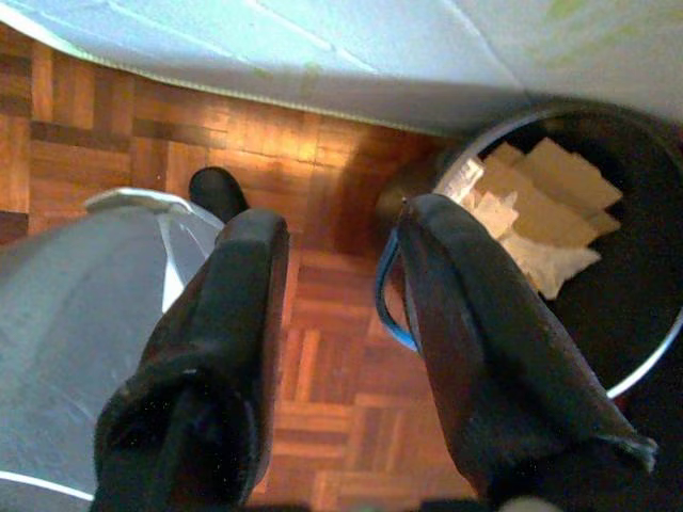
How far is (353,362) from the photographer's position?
721 mm

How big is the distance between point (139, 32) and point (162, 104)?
242 mm

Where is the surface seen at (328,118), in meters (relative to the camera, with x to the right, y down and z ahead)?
(-0.020, -0.190, 0.623)

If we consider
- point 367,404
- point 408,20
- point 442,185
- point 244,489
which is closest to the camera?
point 244,489

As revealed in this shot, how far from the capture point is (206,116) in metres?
0.600

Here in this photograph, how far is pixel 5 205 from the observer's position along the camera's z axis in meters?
0.602

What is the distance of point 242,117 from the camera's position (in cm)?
60.7

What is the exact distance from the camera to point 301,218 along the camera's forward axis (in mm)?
655

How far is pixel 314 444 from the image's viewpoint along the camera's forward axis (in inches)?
29.55

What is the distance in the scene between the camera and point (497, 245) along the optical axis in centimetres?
7.3

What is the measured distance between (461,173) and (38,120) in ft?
1.830

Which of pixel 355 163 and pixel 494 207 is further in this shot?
pixel 355 163

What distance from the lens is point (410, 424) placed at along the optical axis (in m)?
0.761

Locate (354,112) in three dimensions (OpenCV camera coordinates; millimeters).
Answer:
(17, -185, 578)

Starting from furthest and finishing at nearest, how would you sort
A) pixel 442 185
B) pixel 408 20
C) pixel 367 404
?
pixel 367 404 > pixel 442 185 > pixel 408 20

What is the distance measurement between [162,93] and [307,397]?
51.8cm

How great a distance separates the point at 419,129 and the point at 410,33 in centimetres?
37.1

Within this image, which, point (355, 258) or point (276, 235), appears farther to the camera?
point (355, 258)

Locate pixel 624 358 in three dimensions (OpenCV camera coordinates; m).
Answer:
(0.265, 0.101, 0.403)

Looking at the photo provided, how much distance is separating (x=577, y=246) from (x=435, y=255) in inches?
18.07

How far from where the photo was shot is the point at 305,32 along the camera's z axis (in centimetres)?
28.8

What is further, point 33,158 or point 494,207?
point 33,158

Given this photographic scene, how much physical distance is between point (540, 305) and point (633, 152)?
430mm
